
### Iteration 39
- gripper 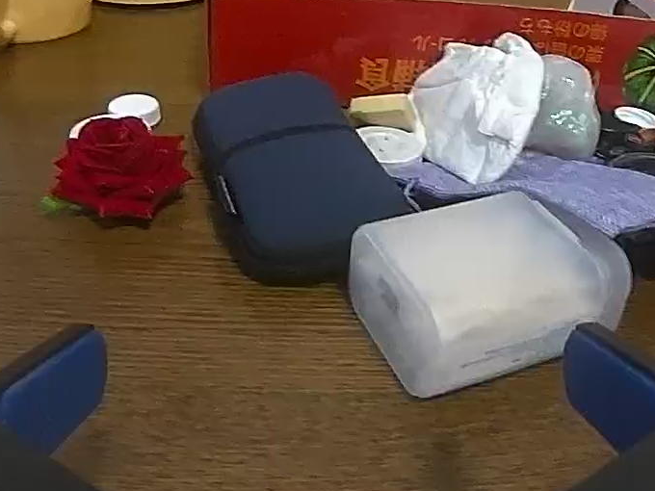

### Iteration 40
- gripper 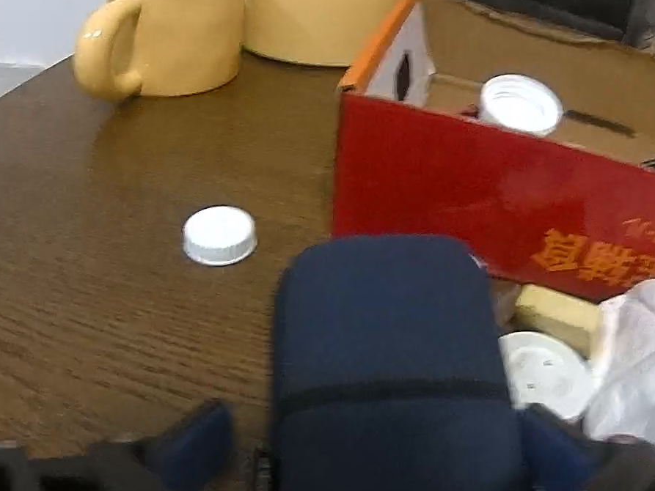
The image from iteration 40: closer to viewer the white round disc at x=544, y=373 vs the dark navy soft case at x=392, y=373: the dark navy soft case
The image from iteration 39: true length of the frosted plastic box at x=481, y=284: 95 mm
